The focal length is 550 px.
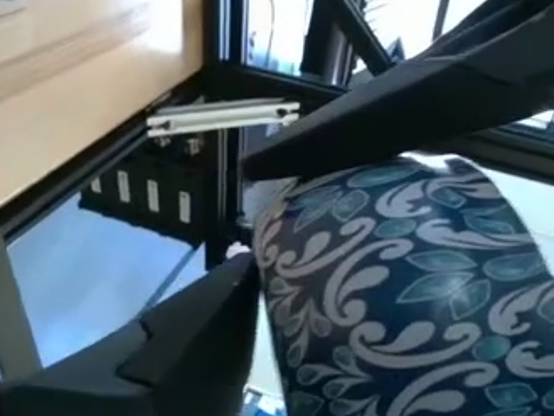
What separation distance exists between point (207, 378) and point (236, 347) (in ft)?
0.04

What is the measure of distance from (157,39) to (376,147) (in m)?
0.44

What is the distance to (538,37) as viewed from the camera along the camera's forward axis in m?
0.08

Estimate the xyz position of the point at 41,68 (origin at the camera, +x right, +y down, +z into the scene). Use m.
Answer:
(-0.157, -0.094, 0.373)

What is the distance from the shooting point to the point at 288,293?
8.9 centimetres

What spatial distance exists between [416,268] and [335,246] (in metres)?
0.01

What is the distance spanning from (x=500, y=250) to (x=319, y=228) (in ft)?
0.10

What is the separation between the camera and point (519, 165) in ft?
1.63

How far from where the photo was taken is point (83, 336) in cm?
207.1

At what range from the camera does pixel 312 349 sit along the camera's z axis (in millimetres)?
84

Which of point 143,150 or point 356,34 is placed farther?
point 143,150

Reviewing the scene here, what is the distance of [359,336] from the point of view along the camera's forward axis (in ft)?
0.27

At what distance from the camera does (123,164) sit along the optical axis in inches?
27.12

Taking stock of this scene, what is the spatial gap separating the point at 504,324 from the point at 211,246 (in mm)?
665

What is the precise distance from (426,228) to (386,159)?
15 millimetres

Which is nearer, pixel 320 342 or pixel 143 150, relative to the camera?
pixel 320 342

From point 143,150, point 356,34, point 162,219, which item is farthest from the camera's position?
point 162,219

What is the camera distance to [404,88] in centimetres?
8.5

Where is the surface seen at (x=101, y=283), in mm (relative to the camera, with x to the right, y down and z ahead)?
(-648, 281, 2109)

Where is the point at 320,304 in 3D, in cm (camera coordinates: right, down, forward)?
(0.7, 1.5, 8.4)

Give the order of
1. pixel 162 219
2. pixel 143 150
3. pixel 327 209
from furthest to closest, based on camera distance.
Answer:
1. pixel 162 219
2. pixel 143 150
3. pixel 327 209

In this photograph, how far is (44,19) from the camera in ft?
1.19
